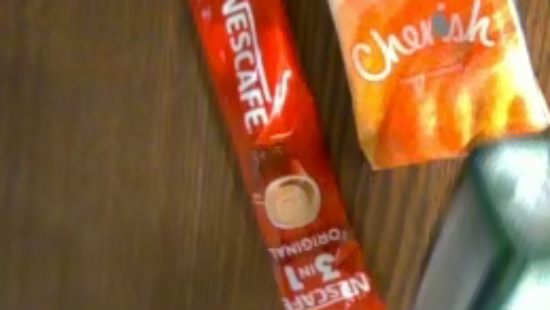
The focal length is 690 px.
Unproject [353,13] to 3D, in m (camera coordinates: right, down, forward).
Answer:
(0.023, -0.041, 0.198)

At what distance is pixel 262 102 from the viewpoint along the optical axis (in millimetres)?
228

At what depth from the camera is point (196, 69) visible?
24.5cm

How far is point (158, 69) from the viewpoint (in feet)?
0.820

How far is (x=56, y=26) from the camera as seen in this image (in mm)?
263

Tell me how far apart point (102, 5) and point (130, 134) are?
0.150 feet

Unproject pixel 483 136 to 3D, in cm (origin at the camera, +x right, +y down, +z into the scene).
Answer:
(5.9, -0.5, 18.9)

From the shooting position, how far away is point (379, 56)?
0.197m

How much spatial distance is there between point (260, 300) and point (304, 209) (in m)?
0.041

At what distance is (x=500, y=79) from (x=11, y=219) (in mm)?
188

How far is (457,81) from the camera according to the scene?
18.8 centimetres

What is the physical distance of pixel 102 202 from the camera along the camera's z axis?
0.865ft

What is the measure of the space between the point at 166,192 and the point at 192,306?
0.136 feet

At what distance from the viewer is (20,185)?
27.5 centimetres

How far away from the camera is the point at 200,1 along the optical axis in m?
0.235

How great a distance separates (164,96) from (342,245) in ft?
0.267

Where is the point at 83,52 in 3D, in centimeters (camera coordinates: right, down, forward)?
(-6.5, -3.6, 26.0)
